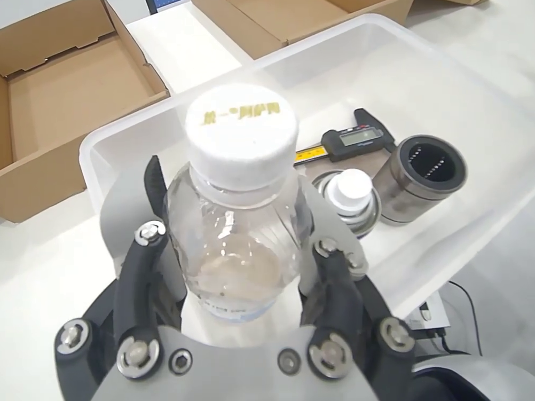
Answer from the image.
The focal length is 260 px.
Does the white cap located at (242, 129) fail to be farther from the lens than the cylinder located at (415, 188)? Yes.
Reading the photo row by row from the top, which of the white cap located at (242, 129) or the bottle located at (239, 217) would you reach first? The white cap.
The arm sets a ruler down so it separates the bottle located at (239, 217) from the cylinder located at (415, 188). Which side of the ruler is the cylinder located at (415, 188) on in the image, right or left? Right.
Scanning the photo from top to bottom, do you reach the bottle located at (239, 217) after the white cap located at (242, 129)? Yes.
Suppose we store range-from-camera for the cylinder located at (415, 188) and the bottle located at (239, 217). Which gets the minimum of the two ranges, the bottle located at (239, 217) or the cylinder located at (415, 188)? The bottle.
